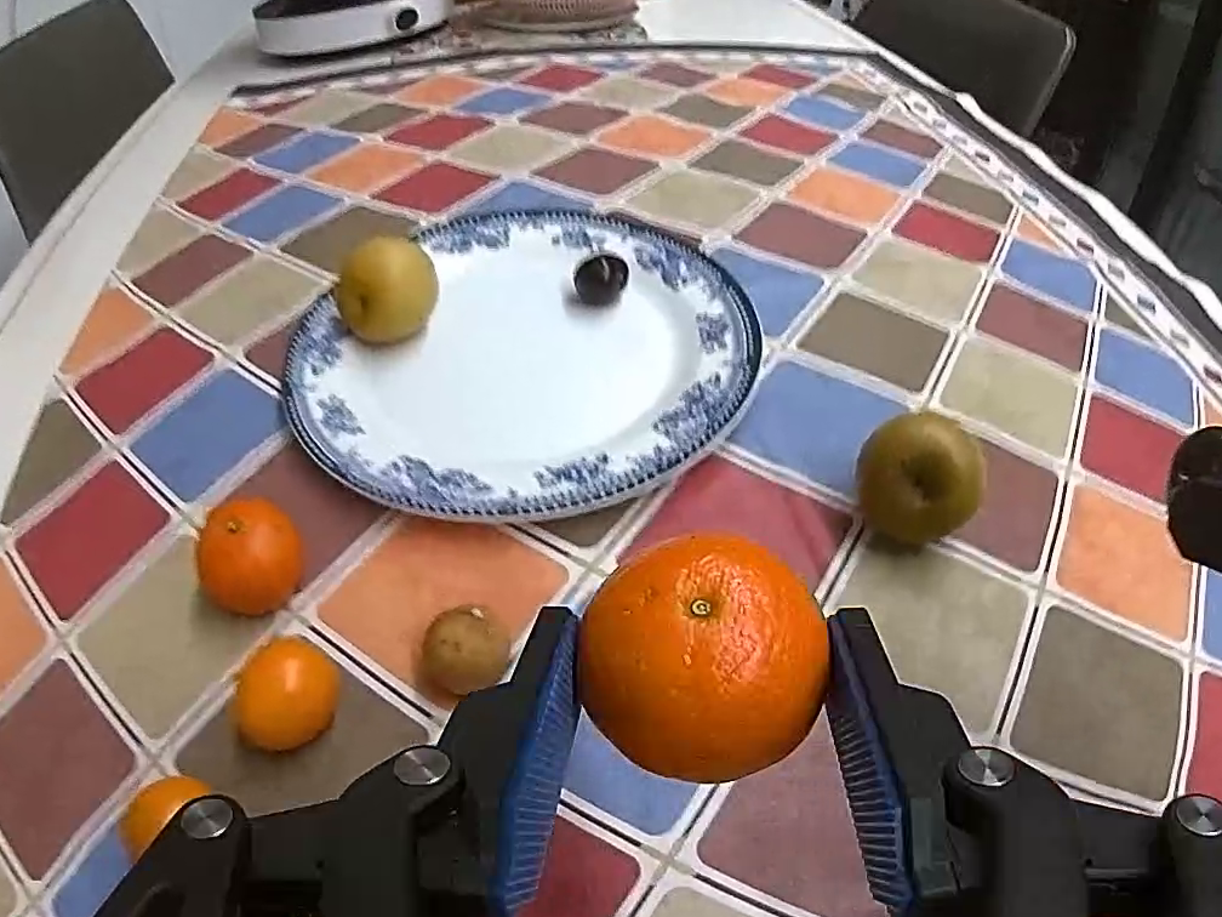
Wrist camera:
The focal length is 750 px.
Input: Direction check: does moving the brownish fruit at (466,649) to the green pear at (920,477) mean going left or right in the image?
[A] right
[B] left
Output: A
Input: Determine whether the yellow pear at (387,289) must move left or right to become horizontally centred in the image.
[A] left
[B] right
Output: B
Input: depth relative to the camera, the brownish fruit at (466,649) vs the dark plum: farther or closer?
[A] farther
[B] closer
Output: B
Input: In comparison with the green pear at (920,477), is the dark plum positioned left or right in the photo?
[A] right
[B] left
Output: B
